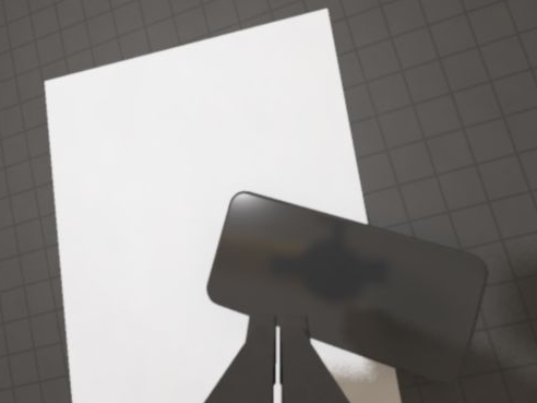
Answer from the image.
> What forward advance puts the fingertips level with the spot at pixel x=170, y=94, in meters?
0.131 m
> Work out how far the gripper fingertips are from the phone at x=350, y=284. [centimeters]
8.7 cm
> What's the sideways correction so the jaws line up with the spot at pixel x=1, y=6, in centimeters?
Left: 21.7 cm
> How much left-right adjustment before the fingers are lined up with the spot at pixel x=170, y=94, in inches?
Left: 2.9 in
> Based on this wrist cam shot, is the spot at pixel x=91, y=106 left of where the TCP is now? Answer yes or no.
Yes
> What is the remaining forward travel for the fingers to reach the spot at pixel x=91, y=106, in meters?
0.139 m
